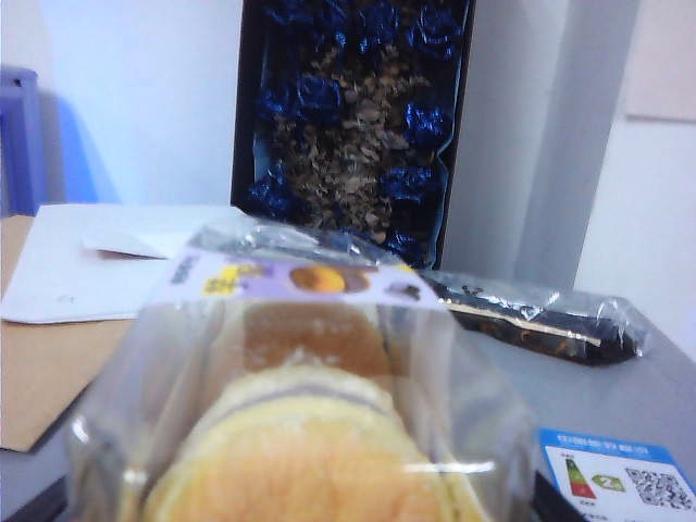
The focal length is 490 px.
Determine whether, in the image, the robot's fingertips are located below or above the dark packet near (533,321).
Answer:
below
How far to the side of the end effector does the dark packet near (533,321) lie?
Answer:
0.092 metres to the right
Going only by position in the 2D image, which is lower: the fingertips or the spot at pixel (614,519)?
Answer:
the spot at pixel (614,519)
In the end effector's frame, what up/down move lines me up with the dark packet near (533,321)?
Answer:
0.067 metres down
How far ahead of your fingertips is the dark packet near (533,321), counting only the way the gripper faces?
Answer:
0.126 metres
